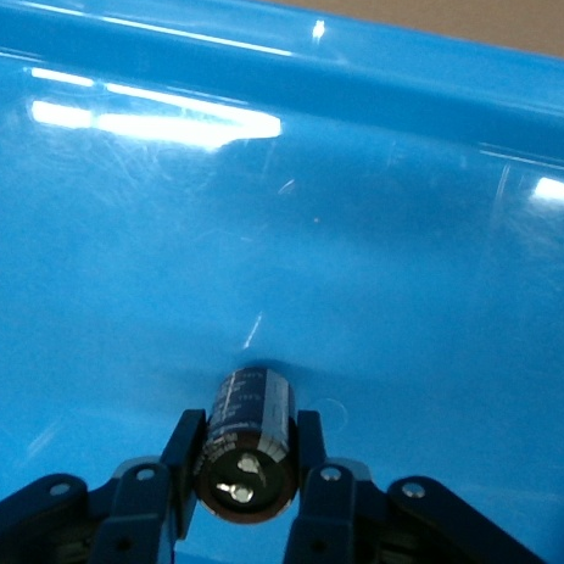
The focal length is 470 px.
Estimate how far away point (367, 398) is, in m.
0.181
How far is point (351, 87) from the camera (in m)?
0.143
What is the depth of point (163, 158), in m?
0.163
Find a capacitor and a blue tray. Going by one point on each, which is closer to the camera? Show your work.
Capacitor: pixel (246, 472), depth ≈ 12.6 cm
Blue tray: pixel (157, 186), depth ≈ 16.6 cm
Comparison: 12.6 < 16.6
Closer to the camera: capacitor
